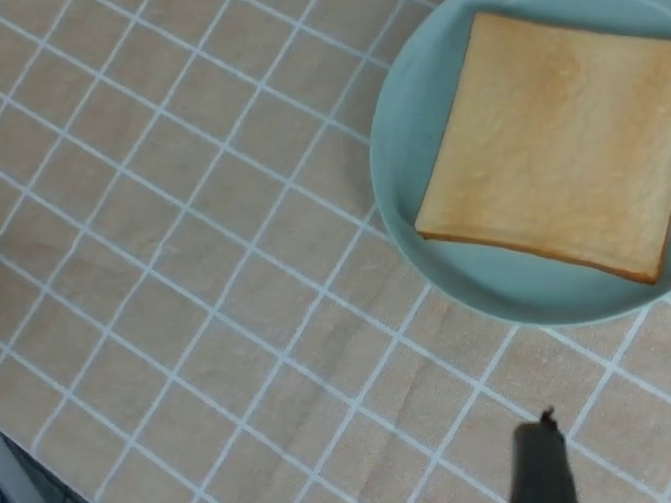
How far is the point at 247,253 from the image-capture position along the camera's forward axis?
1.637ft

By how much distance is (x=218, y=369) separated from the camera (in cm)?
48.8

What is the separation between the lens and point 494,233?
1.415ft

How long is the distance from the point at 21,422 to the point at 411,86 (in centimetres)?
28.6

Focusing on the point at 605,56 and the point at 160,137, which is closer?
the point at 605,56

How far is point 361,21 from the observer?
509 mm

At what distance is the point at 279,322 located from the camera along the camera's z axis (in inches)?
18.97

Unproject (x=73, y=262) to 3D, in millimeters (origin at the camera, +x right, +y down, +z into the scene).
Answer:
(-150, 6, 538)

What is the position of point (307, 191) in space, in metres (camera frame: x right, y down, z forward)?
(-0.015, -0.032, 0.495)

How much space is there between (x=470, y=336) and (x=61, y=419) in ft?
0.770

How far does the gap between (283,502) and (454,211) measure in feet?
0.554

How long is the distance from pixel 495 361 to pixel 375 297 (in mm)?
71

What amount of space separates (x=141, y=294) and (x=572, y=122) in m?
0.253

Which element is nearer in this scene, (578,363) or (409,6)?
(578,363)

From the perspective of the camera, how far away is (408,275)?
1.517 feet

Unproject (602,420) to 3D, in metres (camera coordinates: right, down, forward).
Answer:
(0.123, 0.078, 0.411)

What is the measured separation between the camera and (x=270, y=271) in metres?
0.491

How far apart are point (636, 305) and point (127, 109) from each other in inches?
12.45

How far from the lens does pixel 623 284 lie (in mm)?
418

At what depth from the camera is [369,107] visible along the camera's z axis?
494 mm

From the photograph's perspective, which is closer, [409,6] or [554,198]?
[554,198]
